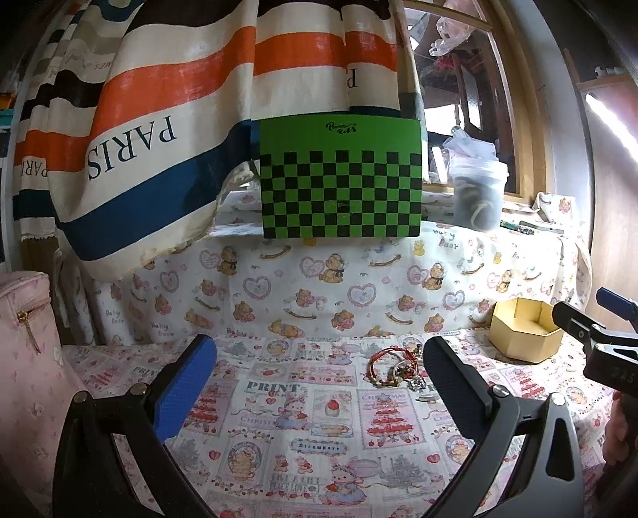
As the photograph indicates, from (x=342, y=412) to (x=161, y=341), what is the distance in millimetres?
306

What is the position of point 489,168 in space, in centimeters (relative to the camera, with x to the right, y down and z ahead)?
(23.8, -13.5, 25.6)

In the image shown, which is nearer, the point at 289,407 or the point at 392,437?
the point at 392,437

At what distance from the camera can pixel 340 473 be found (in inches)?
5.13

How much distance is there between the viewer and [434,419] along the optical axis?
17.2 centimetres

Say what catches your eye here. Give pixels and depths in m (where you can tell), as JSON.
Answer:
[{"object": "pink bag", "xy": [28, 339]}, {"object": "striped curtain", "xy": [159, 99], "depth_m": 0.197}, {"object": "jewelry", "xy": [392, 367], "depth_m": 0.255}, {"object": "patterned cloth", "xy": [278, 438], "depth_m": 0.163}]

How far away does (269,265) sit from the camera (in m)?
0.29

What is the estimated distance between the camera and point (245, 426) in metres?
0.17

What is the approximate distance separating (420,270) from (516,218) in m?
0.29

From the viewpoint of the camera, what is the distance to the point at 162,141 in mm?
220

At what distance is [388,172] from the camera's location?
0.23m

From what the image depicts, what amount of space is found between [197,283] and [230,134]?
7.75 inches

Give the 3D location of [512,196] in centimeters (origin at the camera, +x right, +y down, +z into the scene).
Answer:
(43.5, -15.5, 40.3)

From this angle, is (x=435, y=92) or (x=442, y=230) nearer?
(x=442, y=230)

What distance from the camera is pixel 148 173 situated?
22.0 centimetres

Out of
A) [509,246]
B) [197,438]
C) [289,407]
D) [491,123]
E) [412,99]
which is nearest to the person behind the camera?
[197,438]

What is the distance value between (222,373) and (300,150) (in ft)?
0.83

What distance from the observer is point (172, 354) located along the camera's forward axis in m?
0.28
